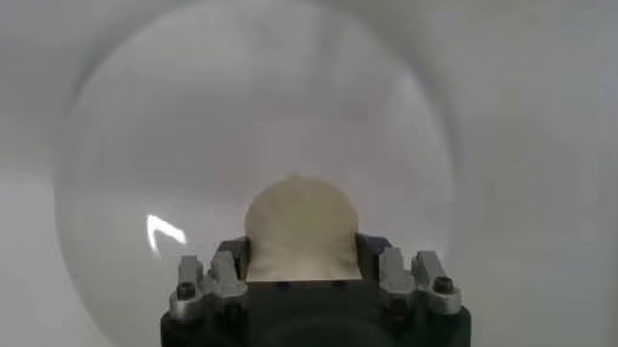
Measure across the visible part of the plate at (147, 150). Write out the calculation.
Real span ≈ 32.1 cm
Edges: (58, 230), (422, 88)
Span in the image = √((422 − 58)² + (230 − 88)²) = 391 px
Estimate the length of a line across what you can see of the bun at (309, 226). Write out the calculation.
Real span ≈ 6.6 cm
Edges: (244, 229), (358, 225)
Span in the image = √((358 − 244)² + (229 − 225)²) = 114 px
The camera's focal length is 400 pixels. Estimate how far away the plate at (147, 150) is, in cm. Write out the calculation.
Distance = focal length × real span ÷ span in the image = 400 × 32.1 ÷ 391 = 32.8 cm
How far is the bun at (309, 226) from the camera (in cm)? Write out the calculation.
Distance = focal length × real span ÷ span in the image = 400 × 6.6 ÷ 114 = 23.2 cm
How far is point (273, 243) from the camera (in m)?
0.22
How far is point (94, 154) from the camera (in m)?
0.31
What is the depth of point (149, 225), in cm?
32.1
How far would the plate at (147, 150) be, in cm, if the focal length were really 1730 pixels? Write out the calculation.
Distance = focal length × real span ÷ span in the image = 1730 × 32.1 ÷ 391 = 142.0 cm
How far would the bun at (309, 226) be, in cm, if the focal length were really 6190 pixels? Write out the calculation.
Distance = focal length × real span ÷ span in the image = 6190 × 6.6 ÷ 114 = 358.4 cm
